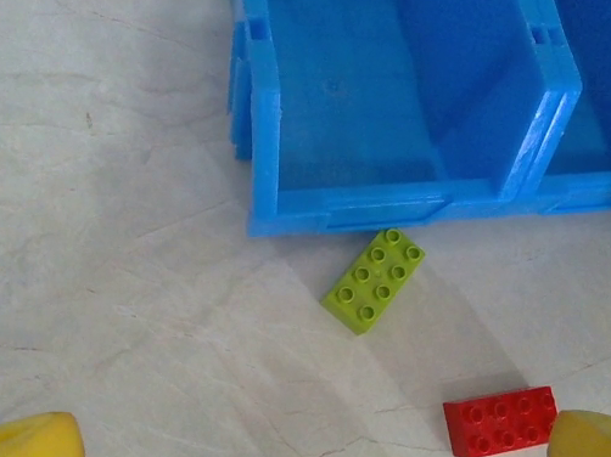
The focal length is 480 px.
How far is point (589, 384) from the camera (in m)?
0.315
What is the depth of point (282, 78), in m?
0.329
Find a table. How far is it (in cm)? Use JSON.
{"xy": [111, 269], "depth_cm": 27.2}
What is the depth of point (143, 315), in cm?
26.8
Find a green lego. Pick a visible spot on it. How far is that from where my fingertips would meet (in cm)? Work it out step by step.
Where the fingertips would meet: at (314, 438), depth ≈ 9.3 cm
Green lego: at (374, 282), depth ≈ 28.3 cm
Ahead = object depth - fingertip depth = 28.3 - 9.3 = 19.0 cm
Right of the fingertips ≈ 3.7 cm
Down from the fingertips ≈ -2.1 cm
Total distance = sqrt(ahead^2 + right^2 + down^2) = sqrt(19.0^2 + 3.7^2 + (-2.1)^2) = 19.5 cm
